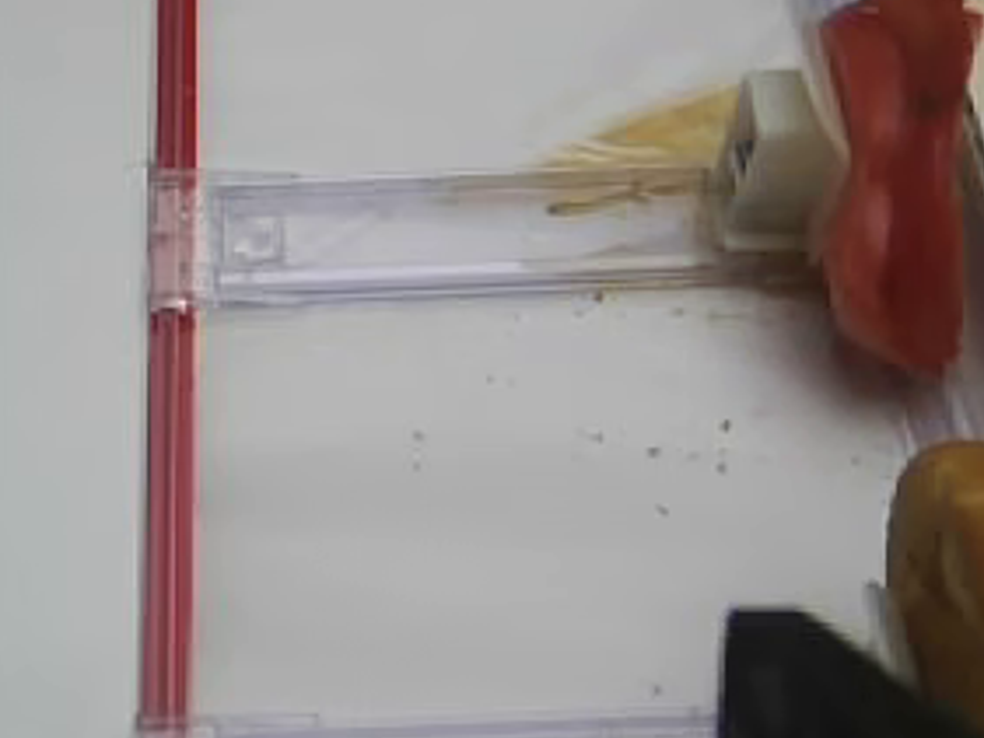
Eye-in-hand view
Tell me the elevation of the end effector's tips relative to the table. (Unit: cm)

21.2

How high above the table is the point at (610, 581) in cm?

0.0

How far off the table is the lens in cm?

32.9

